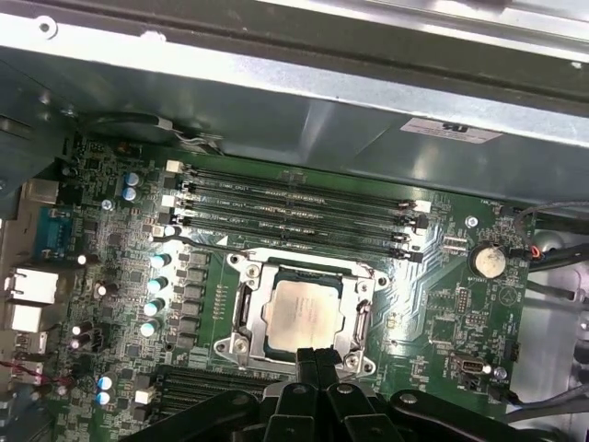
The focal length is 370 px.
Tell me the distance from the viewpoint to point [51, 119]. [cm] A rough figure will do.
17 cm.
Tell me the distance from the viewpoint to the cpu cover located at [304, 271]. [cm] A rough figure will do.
23 cm.
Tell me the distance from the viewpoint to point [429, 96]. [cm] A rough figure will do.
8 cm.
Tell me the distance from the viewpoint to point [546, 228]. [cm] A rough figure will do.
25 cm.
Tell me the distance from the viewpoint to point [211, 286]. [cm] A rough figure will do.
23 cm.
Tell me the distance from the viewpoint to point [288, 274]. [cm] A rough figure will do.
22 cm.
